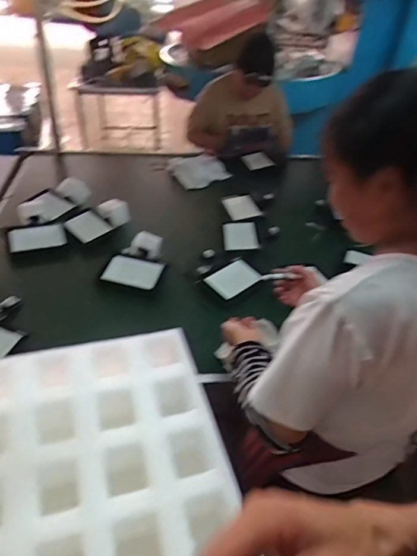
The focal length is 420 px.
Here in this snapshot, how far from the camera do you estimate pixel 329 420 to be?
639mm

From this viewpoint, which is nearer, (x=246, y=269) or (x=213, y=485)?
(x=213, y=485)

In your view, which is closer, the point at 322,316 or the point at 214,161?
the point at 322,316

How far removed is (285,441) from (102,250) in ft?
3.02

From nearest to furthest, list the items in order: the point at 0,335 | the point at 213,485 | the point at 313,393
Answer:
the point at 213,485 < the point at 313,393 < the point at 0,335

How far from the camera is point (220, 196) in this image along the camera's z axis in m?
1.68

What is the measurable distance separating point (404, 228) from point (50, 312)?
0.96 metres

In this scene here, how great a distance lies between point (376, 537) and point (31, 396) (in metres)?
0.36

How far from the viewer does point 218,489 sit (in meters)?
0.39

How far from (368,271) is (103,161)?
1.67 meters

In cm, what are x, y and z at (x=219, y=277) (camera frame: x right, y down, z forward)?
(3.1, -0.1, 120.2)

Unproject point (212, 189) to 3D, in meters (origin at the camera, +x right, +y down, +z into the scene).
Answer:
(0.019, -0.373, 1.775)

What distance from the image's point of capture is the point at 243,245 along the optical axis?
1433mm

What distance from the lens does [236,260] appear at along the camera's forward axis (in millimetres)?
1278

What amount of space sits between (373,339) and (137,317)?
0.78 meters

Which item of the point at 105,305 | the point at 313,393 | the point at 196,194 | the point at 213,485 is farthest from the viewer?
the point at 196,194

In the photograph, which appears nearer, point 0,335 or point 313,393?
point 313,393

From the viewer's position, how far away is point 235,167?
1847 mm

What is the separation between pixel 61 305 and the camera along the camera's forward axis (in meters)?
1.20

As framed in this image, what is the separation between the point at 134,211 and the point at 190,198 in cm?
42.3

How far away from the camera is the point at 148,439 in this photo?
1.403 feet

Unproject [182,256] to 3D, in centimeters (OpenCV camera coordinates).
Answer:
(-7.9, -6.3, 125.0)

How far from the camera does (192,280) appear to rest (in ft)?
4.09
